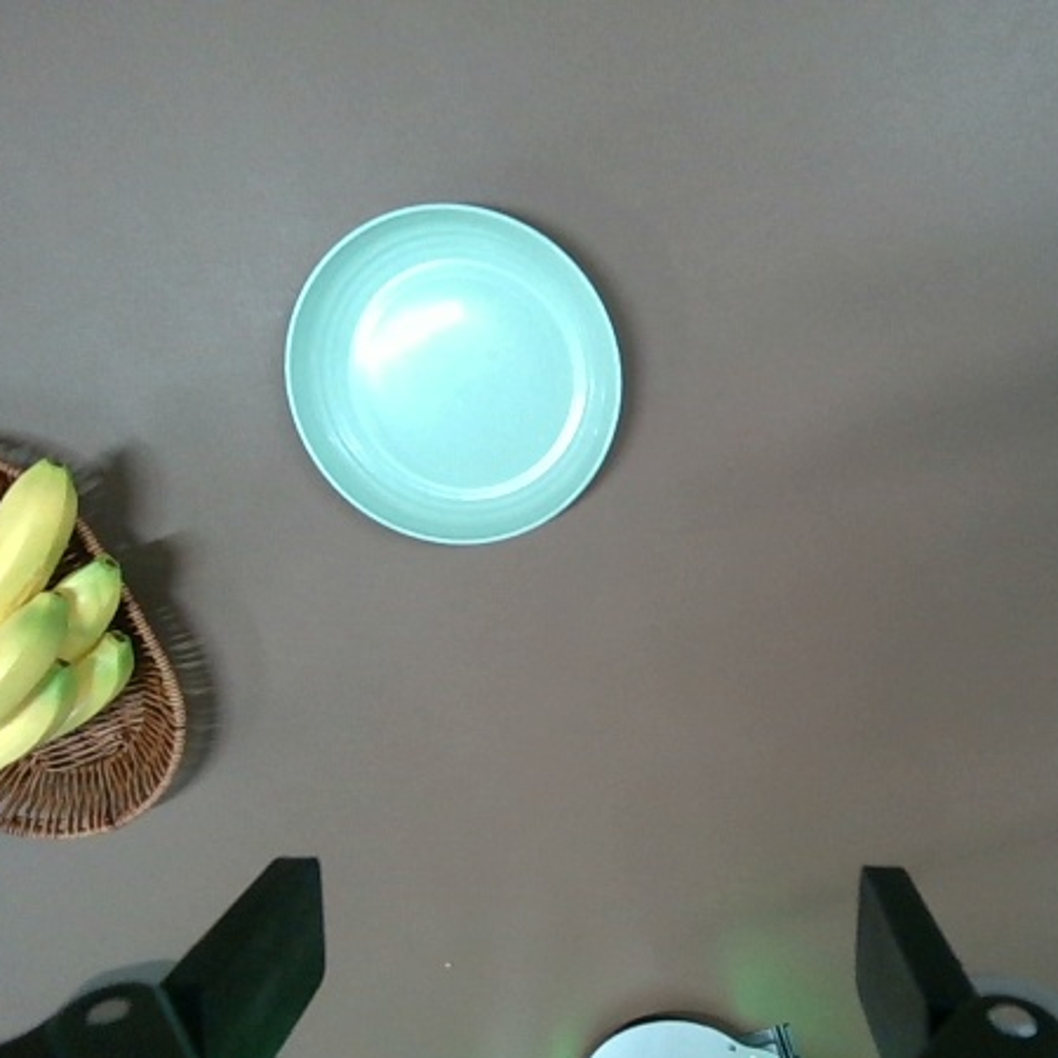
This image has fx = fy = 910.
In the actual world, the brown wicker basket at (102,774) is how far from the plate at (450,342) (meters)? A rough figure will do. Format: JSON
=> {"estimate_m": 0.39}
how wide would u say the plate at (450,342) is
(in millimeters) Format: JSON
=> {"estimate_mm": 197}
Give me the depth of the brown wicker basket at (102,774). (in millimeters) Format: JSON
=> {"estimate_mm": 632}
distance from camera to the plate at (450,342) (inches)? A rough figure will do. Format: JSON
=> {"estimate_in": 22}
